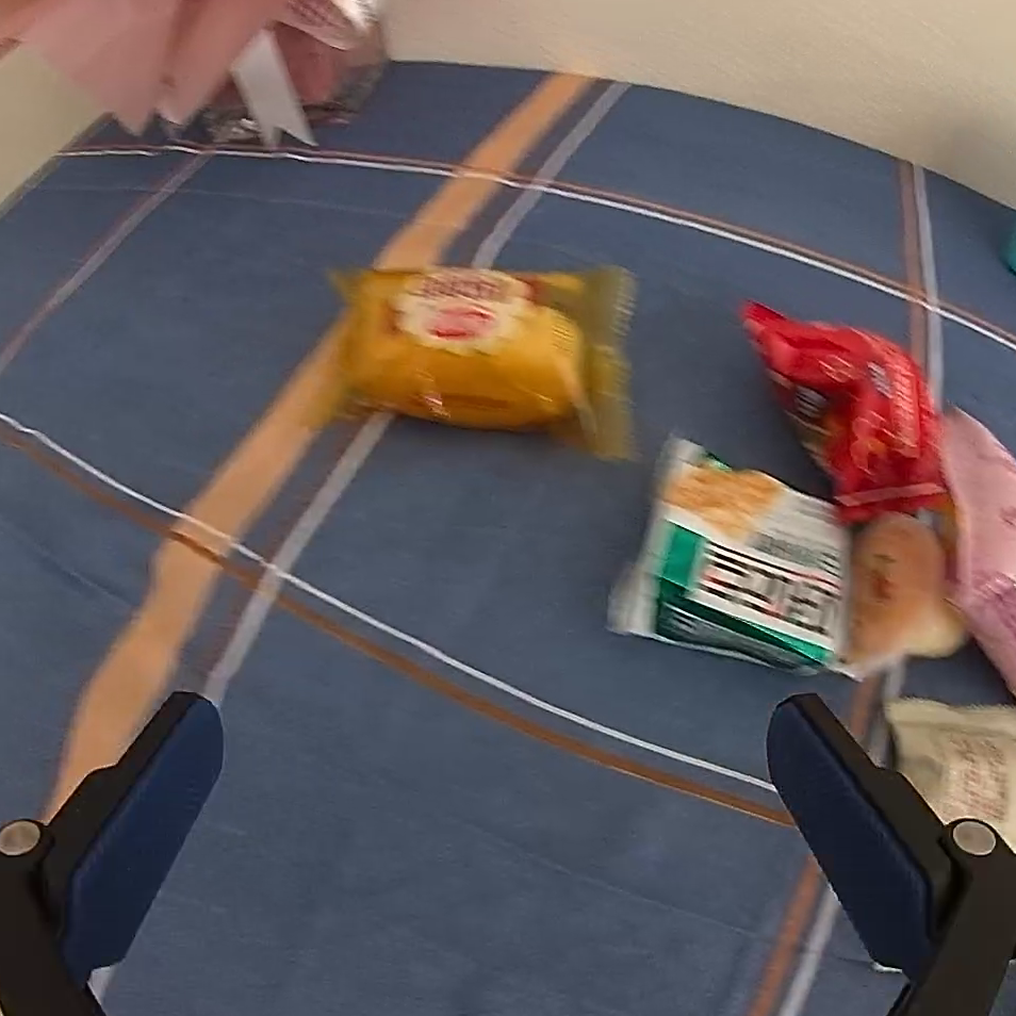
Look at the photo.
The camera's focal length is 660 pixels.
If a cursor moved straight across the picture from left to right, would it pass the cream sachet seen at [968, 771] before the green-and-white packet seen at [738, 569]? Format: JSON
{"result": "no"}
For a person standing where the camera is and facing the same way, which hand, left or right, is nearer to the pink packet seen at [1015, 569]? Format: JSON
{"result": "right"}
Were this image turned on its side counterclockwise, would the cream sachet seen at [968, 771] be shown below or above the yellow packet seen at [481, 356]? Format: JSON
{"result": "above"}
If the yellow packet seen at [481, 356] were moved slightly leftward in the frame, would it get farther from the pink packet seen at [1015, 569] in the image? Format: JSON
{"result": "yes"}
